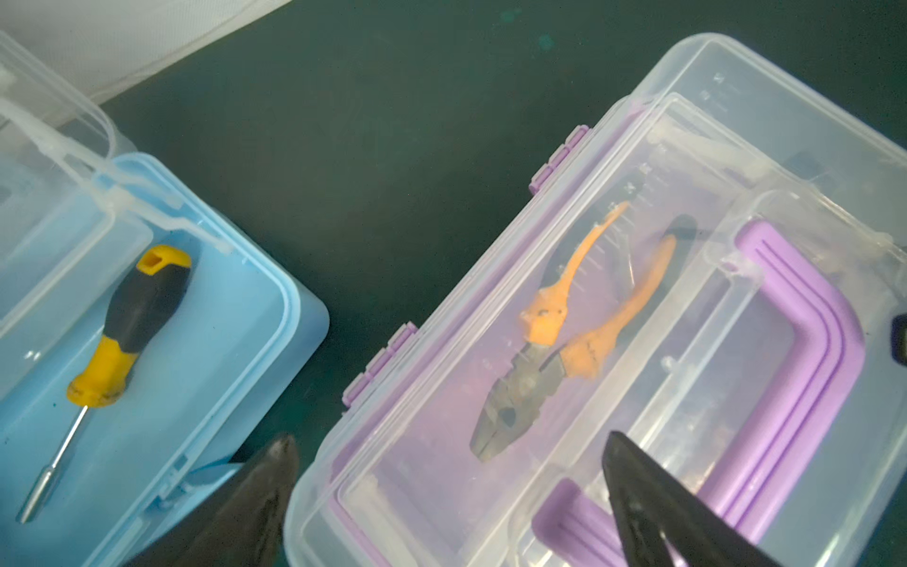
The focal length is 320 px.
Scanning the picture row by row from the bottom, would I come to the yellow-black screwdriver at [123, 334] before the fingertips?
No.

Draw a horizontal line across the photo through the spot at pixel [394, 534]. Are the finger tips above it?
Yes.

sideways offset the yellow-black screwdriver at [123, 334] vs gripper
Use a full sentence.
Seen from the wrist camera, the yellow-black screwdriver at [123, 334] is offset from the fingertips by 218mm to the left.

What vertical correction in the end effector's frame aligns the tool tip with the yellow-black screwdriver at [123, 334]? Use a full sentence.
The TCP, moving up or down in the end effector's frame to center on the yellow-black screwdriver at [123, 334], needs to go 40mm down.

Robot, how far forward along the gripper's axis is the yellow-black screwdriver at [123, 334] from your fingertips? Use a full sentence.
For the fingertips to be even with the yellow-black screwdriver at [123, 334], the arm must advance 110mm.

